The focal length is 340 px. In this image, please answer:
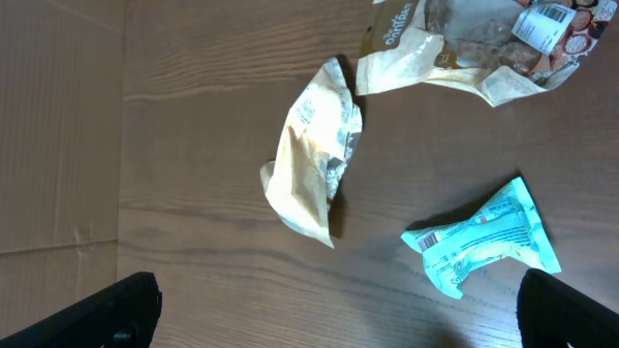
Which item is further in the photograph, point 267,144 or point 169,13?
point 169,13

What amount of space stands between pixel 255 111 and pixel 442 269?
0.316m

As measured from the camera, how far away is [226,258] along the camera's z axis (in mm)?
493

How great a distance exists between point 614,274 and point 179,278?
54.3 centimetres

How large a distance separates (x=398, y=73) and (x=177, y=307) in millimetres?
480

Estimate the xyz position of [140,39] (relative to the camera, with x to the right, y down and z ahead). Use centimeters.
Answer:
(-30.6, -24.3, 61.0)

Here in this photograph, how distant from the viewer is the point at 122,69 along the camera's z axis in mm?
628

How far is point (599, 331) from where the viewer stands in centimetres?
6.2

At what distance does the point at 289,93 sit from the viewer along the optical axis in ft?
1.483

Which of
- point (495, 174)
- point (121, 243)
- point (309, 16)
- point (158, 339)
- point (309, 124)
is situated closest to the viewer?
point (495, 174)

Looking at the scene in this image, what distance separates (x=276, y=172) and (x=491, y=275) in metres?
0.247

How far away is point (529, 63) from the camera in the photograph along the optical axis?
0.290 metres

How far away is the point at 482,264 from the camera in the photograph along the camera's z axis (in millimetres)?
323

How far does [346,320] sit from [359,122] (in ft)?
0.777

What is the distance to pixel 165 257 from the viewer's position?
0.556 metres

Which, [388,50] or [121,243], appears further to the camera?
[121,243]

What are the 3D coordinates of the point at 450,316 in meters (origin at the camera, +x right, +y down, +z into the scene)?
(0.148, 0.150, 0.347)

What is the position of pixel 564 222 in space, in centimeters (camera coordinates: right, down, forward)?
(23.6, 4.5, 30.2)

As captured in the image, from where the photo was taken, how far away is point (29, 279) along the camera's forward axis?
518 millimetres

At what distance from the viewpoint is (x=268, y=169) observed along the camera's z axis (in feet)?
1.449

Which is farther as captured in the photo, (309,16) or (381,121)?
(309,16)

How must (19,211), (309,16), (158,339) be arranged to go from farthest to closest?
(158,339) → (19,211) → (309,16)

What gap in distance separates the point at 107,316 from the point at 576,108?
37.9cm
